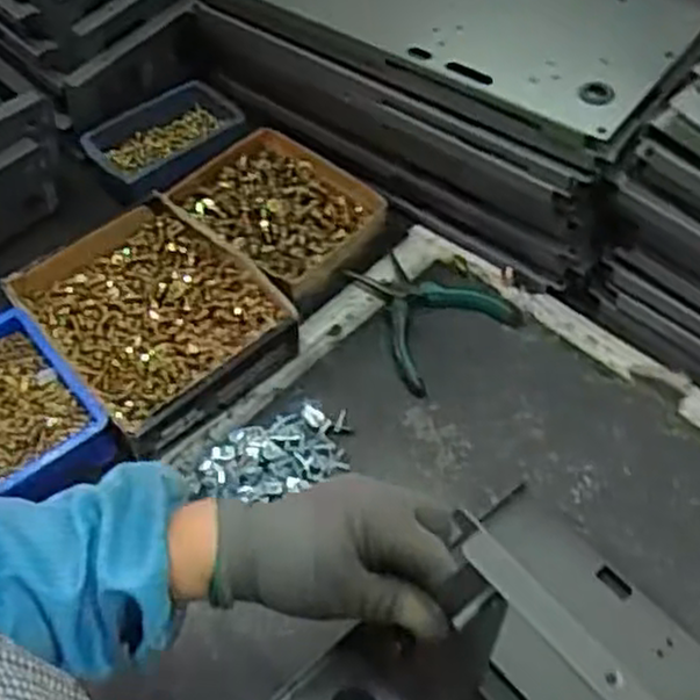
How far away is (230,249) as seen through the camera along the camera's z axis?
78.7 centimetres

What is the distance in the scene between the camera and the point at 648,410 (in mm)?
706

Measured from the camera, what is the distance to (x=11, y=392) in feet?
2.302

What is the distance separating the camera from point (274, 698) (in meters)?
0.581

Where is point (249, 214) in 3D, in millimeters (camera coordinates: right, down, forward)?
(-95, -128, 821)

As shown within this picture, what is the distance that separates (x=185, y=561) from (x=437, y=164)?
431mm

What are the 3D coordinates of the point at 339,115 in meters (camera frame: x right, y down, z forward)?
(-0.010, -0.216, 0.797)

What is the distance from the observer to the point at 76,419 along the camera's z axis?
673 millimetres

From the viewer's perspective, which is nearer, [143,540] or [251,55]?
[143,540]

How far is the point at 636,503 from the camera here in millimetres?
665

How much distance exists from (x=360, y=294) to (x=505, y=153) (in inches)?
7.46

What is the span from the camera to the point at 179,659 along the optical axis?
23.83 inches

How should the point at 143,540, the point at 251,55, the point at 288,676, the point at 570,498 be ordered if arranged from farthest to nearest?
the point at 251,55
the point at 570,498
the point at 288,676
the point at 143,540

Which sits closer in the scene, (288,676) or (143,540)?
(143,540)

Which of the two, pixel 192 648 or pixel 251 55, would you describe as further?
pixel 251 55

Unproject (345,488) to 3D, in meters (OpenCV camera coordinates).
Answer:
(-0.003, 0.077, 0.493)

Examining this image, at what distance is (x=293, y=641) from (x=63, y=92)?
594 millimetres

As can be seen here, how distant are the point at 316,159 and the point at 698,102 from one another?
0.374 metres

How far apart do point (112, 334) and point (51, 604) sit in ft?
1.171

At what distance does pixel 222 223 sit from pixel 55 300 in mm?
168

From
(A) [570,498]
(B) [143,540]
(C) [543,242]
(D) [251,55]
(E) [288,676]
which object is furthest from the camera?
(D) [251,55]

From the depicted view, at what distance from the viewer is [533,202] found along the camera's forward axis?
2.283ft

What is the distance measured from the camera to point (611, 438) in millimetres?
682
